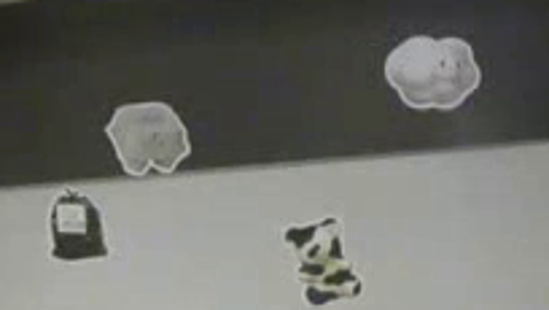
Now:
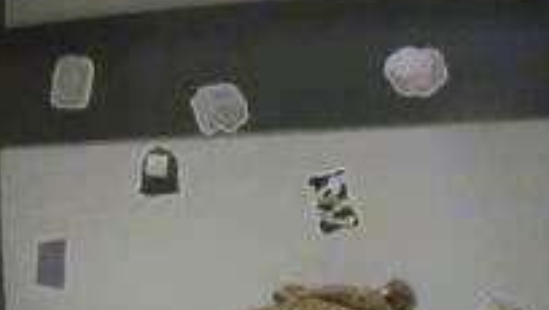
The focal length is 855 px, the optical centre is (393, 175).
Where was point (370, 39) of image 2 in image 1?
[361, 27]
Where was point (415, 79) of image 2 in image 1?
[432, 85]
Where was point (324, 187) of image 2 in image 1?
[308, 242]
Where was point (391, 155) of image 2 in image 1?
[400, 192]
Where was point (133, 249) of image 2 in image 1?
out of view
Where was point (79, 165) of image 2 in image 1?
out of view
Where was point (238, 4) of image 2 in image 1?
out of view
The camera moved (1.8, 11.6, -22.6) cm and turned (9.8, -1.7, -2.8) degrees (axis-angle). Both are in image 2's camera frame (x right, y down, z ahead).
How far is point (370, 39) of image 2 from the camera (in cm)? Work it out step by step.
In image 1: (361, 27)
Lens distortion: too large to triangulate
Estimated depth ≈ 70.9 cm
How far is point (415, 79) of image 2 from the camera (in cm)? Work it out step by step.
In image 1: (432, 85)
Lens distortion: too large to triangulate
Estimated depth ≈ 70.7 cm
